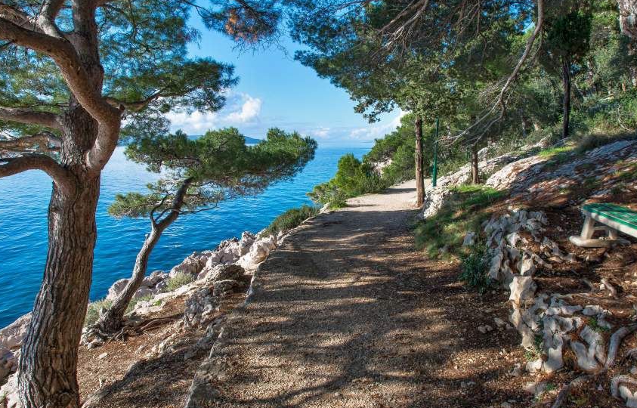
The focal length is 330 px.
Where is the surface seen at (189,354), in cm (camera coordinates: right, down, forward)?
(-156, 181, 413)

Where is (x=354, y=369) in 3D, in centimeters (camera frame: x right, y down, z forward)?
(34, 154, 319)

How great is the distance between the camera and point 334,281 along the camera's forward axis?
17.8 ft

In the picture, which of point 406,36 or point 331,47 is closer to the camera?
point 406,36

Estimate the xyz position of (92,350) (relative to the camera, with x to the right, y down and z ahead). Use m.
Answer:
(-3.88, 2.50, 5.90)

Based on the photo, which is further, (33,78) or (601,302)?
(33,78)

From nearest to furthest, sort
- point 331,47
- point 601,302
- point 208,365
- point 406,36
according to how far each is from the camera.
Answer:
point 601,302 < point 208,365 < point 406,36 < point 331,47

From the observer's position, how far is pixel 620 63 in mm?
16807

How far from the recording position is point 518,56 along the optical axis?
6946mm

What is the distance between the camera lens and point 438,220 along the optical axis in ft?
24.8

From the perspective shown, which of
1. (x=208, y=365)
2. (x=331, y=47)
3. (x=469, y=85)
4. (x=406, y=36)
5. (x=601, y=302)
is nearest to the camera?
(x=601, y=302)

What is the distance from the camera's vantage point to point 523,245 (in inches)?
161

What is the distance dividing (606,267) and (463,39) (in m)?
4.23

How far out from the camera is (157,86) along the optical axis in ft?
18.1

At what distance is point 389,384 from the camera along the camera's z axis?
2913 millimetres

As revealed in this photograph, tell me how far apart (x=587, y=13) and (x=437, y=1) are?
22.3 feet

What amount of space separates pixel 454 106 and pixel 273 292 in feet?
24.8

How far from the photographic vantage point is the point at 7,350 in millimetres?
7799

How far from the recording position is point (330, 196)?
21535 mm

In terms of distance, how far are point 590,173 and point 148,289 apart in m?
13.2

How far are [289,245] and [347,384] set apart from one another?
15.2 ft

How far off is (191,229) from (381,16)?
20416 mm
